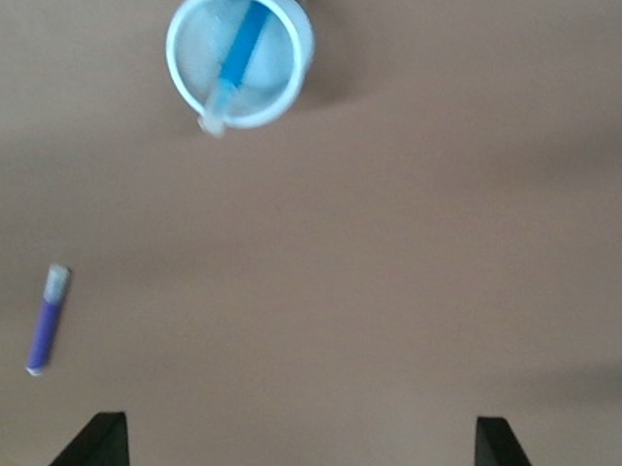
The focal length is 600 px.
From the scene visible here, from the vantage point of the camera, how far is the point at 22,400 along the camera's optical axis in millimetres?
673

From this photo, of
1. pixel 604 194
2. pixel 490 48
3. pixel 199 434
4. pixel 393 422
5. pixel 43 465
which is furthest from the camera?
pixel 43 465

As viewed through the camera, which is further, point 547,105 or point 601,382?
point 601,382

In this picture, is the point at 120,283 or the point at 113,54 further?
the point at 120,283

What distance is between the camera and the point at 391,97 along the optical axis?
1.578 ft

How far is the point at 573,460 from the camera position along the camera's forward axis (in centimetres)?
61.2

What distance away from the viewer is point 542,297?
53.8 centimetres

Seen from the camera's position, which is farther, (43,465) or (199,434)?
(43,465)

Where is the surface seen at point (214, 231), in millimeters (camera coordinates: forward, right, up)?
(555, -88, 2)

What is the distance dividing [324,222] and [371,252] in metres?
0.052

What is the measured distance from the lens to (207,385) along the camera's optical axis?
2.071 ft

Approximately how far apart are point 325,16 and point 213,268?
0.830ft

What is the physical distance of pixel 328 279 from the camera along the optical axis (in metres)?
0.559

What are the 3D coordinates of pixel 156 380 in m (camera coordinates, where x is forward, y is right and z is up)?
(0.638, -0.161, -0.154)

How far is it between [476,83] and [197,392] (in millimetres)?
417

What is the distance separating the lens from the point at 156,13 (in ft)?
1.571

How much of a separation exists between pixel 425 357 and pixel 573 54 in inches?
12.12

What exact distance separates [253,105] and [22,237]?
0.932 ft

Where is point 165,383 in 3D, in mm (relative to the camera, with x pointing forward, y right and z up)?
(637, -151, -157)

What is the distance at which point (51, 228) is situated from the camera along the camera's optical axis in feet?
1.889

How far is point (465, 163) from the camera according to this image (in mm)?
495

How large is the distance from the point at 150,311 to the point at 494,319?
335 millimetres

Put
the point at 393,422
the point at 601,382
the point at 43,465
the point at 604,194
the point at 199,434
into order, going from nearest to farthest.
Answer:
the point at 604,194, the point at 601,382, the point at 393,422, the point at 199,434, the point at 43,465
